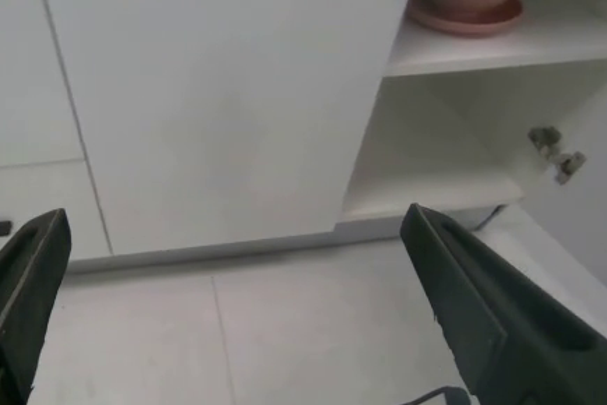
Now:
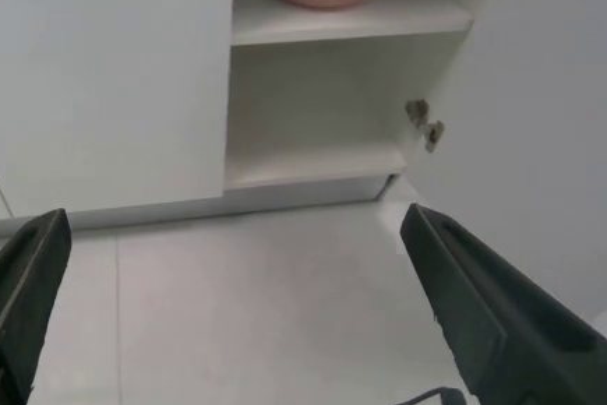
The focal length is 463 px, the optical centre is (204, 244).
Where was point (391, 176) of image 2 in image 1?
[499, 206]
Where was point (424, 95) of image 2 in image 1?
[555, 123]
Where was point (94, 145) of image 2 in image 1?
[217, 183]
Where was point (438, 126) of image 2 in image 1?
[577, 157]
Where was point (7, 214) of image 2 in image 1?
[107, 252]
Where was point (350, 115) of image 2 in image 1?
[454, 138]
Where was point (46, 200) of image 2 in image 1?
[155, 238]
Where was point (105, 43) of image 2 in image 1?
[255, 79]
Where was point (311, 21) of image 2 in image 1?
[465, 51]
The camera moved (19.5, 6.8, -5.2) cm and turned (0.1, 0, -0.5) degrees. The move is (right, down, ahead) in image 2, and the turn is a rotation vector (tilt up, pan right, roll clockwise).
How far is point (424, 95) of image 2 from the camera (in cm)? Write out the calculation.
Same point in image 1: (555, 123)
Lens distortion: too large to triangulate
Depth ≈ 80.8 cm
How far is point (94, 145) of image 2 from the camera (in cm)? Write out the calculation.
Same point in image 1: (217, 183)
Lens distortion: small
Corrected for the turn = (217, 183) rotated by (-0.1, 0, 0.5) degrees = (218, 184)
Parallax in x = 218 − 94 = 124 px
Pixels from centre = 218 − 204 = 14 px
Depth = (focal length × move right − pixels from centre × move ahead) / parallax = (463 × 19.5 − 14 × (-5.2)) / 124 = (9028.5 − (-72.8)) / 124 = 9101.3 / 124 = 73.4 cm
